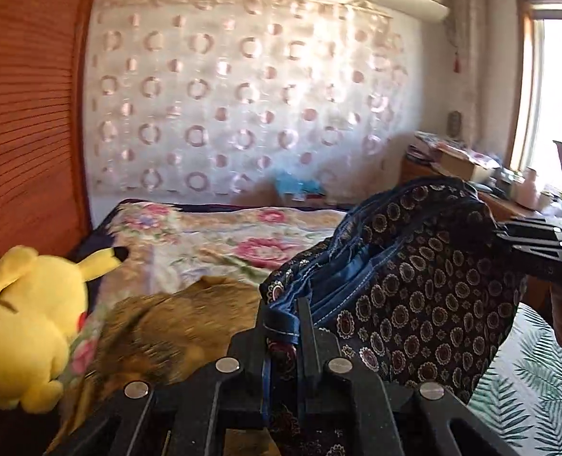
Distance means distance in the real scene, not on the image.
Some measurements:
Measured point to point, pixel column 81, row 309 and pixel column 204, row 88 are 62.6 in apart.
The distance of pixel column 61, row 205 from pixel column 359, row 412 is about 41.5 in.
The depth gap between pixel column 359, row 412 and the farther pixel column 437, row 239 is 4.3 in.
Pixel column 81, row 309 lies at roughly 18.8 in from the camera.
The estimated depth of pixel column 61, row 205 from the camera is 31.1 in.
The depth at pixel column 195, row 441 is 1.9 in.
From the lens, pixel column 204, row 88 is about 66.1 in away.
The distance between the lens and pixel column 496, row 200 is 54.8 in.
